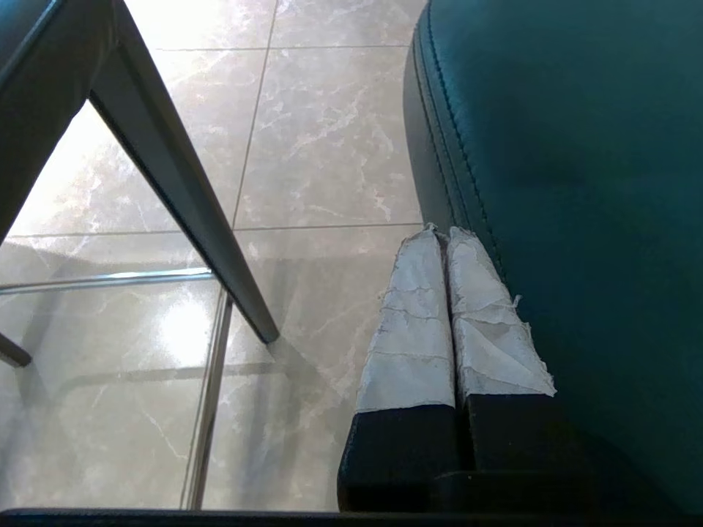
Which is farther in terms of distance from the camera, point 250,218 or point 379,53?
point 379,53

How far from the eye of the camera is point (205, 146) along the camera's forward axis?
3.579 ft

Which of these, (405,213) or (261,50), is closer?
(405,213)

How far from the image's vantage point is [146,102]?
1.369 feet

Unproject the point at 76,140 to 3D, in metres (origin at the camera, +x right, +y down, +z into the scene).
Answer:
(-0.609, -0.275, 1.116)

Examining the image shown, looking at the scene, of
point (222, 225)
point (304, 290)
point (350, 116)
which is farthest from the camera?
point (350, 116)

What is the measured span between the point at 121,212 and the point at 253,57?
554mm

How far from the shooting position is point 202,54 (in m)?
1.283

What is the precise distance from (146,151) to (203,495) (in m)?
0.484

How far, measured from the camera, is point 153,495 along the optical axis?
0.681 meters

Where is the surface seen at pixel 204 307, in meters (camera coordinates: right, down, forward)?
(-0.252, 0.076, 0.850)

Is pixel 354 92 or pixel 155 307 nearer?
pixel 155 307

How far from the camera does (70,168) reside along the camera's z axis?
1068 millimetres

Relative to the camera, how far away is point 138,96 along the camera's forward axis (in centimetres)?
40.7

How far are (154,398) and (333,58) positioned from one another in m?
0.924

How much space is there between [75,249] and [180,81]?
1.715 feet

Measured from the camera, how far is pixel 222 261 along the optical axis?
59.5 centimetres

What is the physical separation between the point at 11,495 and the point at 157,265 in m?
0.399

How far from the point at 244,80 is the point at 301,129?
24.8 centimetres

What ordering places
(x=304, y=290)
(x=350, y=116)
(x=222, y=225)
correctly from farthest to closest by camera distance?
(x=350, y=116) > (x=304, y=290) > (x=222, y=225)

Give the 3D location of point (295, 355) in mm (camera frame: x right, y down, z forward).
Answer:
(-90, 149, 783)

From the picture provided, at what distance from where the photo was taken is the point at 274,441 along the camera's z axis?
0.709m

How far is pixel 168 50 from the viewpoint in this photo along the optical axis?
1.298 metres
